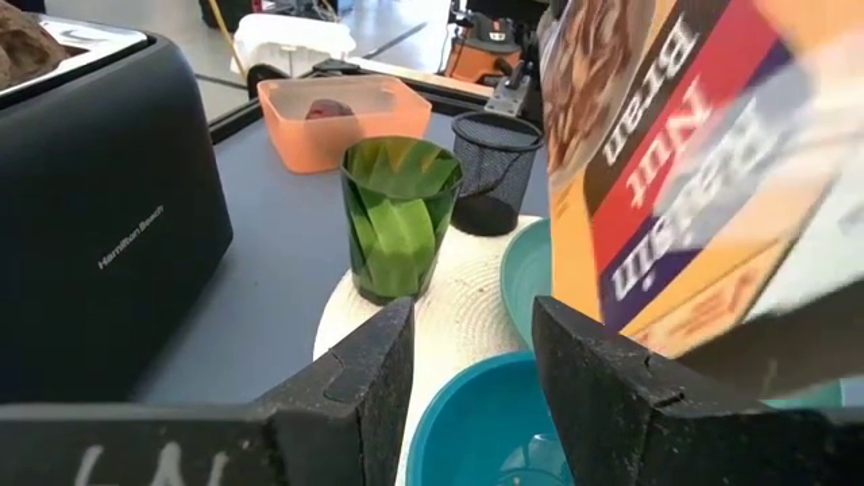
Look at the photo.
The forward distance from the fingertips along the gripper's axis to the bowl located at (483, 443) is 10.1 cm.
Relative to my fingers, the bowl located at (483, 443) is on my right.
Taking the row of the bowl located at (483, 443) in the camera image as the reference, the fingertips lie above it.
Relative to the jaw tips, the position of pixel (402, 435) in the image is lower.
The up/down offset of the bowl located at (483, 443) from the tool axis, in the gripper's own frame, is 13.7 cm down.
